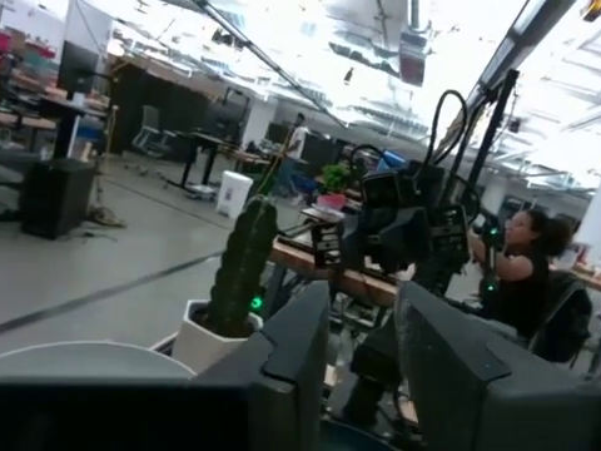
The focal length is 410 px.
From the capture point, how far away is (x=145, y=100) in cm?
594.2

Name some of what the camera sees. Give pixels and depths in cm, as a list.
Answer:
- person [529,264]: 211.1 cm

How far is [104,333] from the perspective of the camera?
2359mm

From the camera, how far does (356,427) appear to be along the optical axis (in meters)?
0.676

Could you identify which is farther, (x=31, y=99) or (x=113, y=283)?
(x=31, y=99)

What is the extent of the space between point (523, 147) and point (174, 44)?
4.863 m

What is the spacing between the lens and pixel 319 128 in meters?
5.636

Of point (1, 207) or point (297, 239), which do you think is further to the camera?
point (1, 207)

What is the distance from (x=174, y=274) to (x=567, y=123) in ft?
15.529

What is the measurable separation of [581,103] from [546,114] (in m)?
0.379

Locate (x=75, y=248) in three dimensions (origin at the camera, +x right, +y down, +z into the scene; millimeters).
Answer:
(-1768, 184, 3323)

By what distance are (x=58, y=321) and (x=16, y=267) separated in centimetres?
72.4

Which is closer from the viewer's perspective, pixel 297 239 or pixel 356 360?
pixel 356 360

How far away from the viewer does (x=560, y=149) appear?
475.5 centimetres

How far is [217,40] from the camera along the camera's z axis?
569.0 cm

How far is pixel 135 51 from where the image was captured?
569.4 cm

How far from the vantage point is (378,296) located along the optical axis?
1.612 meters

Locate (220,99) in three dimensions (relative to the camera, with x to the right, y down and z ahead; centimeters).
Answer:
(-111.6, -178.7, 586.1)
